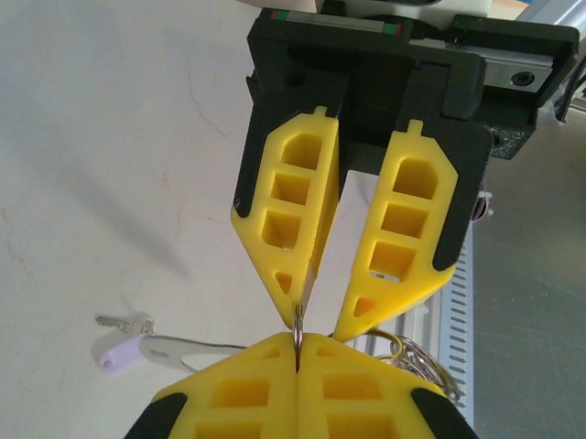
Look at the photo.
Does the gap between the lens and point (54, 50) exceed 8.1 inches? yes
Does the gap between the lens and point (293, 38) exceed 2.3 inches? yes
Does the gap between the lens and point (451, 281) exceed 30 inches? no
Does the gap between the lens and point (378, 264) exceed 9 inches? no
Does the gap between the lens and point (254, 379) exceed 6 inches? no
